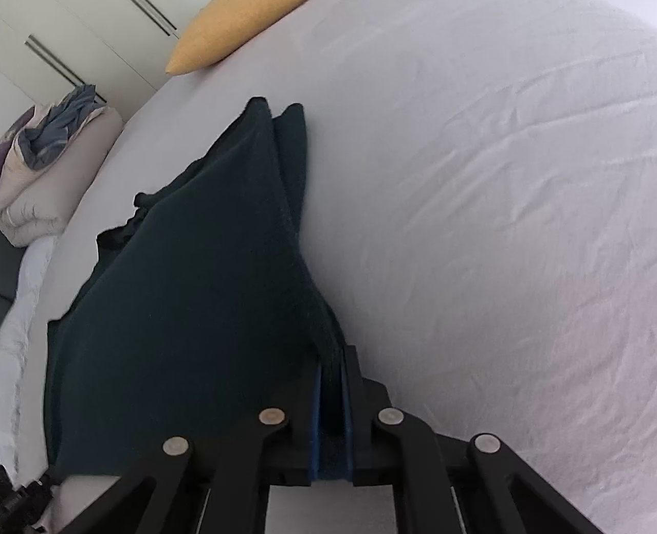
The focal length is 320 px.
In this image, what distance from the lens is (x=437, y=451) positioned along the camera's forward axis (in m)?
0.062

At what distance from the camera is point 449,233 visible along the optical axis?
12.0 cm

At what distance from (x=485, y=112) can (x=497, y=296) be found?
0.097m

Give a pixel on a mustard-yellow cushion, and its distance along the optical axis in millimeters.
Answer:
(251, 10), 452 millimeters

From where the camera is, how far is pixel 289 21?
0.435m

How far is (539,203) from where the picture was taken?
0.100 m

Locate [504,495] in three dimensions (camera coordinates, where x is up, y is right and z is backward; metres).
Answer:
(-0.048, 0.037, -0.046)

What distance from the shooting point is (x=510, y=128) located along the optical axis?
4.72 inches

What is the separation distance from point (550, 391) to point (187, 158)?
1.305 feet

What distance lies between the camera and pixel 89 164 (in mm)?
1036

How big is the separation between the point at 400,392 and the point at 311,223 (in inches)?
3.86

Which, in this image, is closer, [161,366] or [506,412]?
[506,412]

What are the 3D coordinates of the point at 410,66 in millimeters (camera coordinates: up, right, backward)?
(143, 58, -186)

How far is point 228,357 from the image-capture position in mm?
152

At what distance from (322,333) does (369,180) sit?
0.268 feet

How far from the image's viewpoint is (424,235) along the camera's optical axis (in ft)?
0.414

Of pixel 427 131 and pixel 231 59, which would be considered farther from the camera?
pixel 231 59

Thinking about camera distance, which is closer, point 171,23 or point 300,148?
point 300,148

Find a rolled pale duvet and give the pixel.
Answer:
(46, 175)
